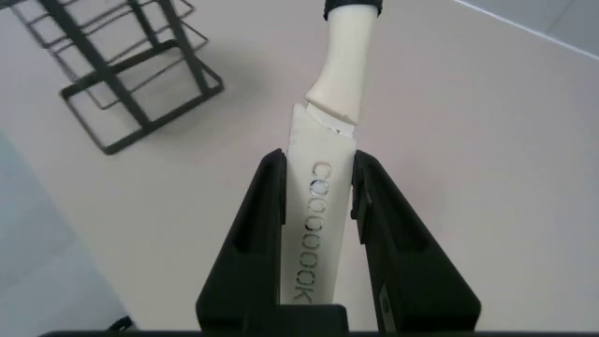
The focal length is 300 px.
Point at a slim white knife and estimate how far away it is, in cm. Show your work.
Location: (321, 151)
Opposite edges: (289, 144), (353, 155)
Size in pixels = sqrt((353 - 289)^2 + (155 - 144)^2) = 65 px
True size ≈ 2.4 cm
Depth = focal length * true size / size in pixels = 300 * 2.4 / 65 = 11.1 cm
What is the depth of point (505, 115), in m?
0.310
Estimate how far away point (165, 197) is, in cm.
27.4
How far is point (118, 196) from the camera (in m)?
0.277
